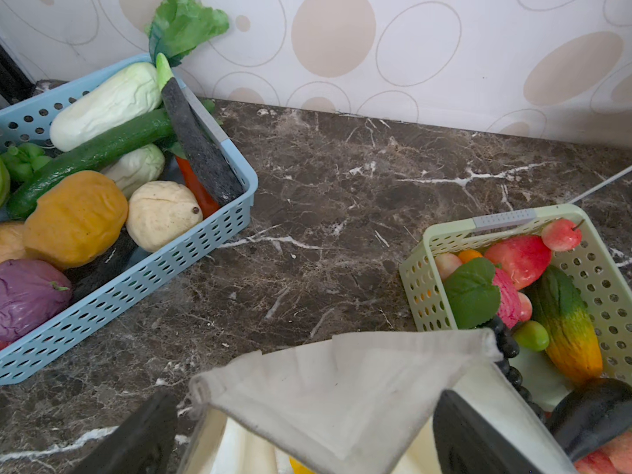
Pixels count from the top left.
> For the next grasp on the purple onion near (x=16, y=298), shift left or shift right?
left
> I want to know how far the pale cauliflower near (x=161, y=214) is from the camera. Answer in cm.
27.5 cm
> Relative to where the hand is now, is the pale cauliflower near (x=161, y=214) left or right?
left
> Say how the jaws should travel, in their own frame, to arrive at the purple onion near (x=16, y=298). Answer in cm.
left: 20.2 cm, down: 3.9 cm and forward: 11.1 cm
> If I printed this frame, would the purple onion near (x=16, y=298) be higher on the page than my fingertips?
yes
